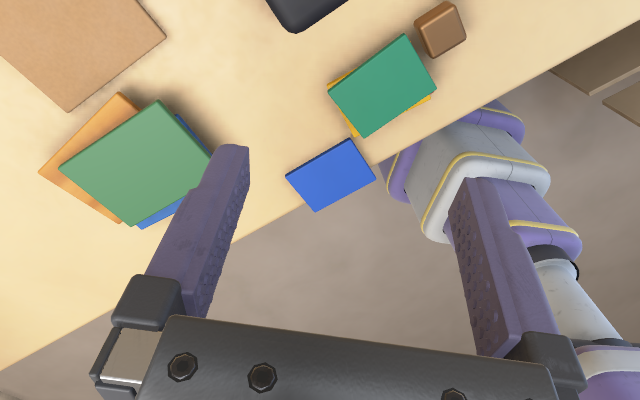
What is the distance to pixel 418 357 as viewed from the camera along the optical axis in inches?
2.67

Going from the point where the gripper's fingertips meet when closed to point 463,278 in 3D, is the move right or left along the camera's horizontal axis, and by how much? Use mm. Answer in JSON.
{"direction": "right", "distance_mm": 31}

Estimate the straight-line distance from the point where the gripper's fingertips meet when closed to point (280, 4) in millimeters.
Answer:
107

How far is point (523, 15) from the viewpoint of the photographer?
0.504 m

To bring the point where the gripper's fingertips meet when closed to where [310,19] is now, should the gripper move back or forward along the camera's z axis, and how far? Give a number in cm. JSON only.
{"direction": "forward", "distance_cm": 6.1}

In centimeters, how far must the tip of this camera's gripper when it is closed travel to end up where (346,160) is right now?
47.7

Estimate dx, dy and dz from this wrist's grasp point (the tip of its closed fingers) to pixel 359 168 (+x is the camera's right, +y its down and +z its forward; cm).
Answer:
(5.1, -4.3, 48.4)

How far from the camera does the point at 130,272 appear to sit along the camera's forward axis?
72.0cm

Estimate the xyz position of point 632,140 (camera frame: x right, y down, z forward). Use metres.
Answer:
(1.224, -0.233, 1.519)

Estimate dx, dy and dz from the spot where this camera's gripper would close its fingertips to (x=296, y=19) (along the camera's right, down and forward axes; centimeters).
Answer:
(-2.2, -8.1, 5.9)

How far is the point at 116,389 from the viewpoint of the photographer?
0.069 m

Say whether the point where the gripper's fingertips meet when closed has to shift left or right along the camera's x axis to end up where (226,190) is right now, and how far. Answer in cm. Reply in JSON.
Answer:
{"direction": "left", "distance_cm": 3.7}

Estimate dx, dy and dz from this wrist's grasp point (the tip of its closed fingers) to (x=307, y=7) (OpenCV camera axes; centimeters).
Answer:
(-1.7, -8.6, 5.7)

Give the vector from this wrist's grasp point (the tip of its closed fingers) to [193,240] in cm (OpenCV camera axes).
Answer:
(-4.1, 1.6, -3.7)

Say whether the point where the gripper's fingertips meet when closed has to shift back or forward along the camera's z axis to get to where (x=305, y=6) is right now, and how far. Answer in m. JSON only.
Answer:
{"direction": "forward", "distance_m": 0.056}

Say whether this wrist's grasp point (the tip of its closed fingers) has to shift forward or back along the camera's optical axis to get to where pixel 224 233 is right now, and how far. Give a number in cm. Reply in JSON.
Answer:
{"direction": "back", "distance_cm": 2.4}

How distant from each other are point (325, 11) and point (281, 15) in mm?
22

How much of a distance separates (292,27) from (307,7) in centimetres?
1.2

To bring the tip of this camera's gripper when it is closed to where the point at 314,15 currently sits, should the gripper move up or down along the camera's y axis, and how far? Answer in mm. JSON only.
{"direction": "up", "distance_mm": 84}
